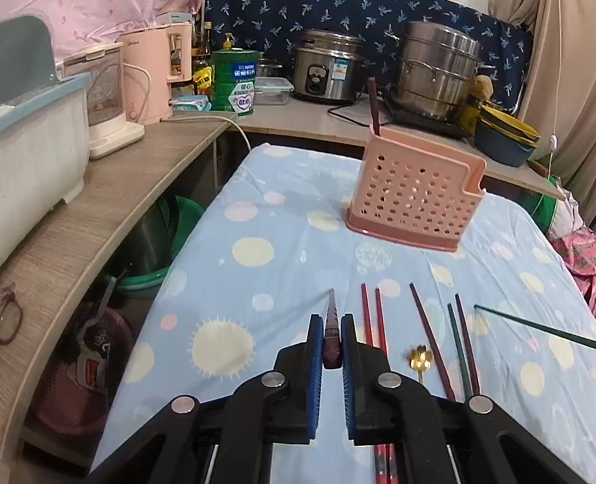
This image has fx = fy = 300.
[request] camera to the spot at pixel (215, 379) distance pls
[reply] approx. 24.0 centimetres
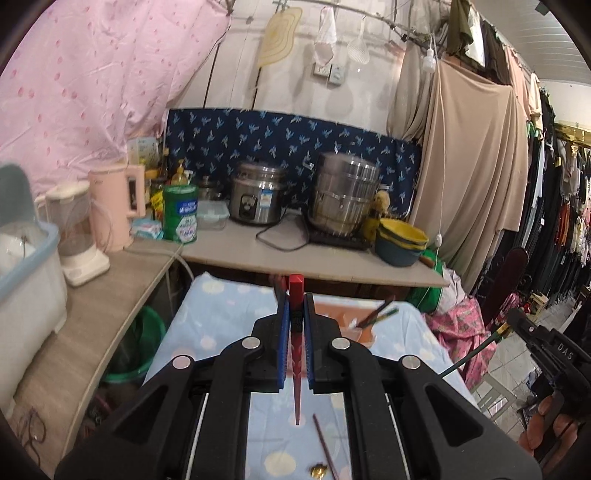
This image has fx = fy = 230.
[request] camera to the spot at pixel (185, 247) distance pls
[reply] approx. 69.1 centimetres
